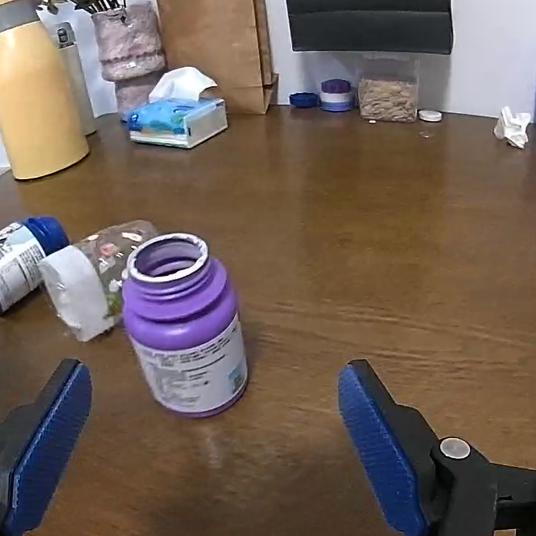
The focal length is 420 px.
Q1. Claim one says the brown paper bag @ (215, 18) is the smaller object; claim two says the purple bottle @ (180, 317) is the smaller object. Which is wrong, claim two or claim one?
a: claim one
b: claim two
A1. a: claim one

Q2. When grasped by the same hand, would the purple bottle @ (180, 317) stick out further from the fingers than the brown paper bag @ (215, 18)?
a: yes
b: no
A2. b: no

